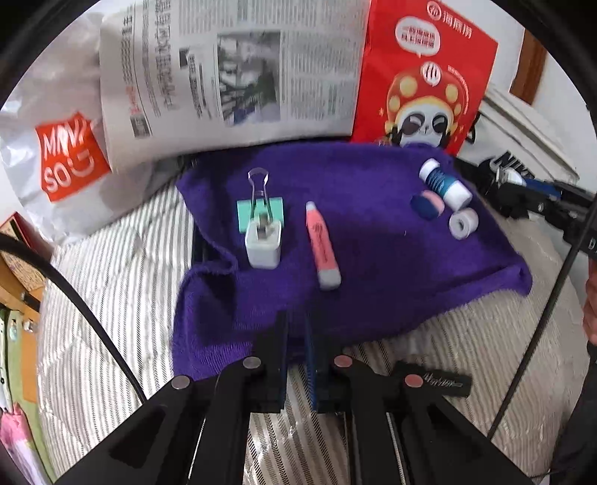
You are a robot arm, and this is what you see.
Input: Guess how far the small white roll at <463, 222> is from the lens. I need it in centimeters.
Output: approximately 20.4 cm
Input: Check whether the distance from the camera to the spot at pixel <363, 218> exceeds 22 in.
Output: no
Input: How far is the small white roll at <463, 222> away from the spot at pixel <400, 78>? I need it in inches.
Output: approximately 7.4 in
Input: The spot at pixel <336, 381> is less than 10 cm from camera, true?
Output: yes
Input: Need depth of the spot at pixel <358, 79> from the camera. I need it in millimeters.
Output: approximately 192 mm
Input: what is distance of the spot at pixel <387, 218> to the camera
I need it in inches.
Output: approximately 8.9 in
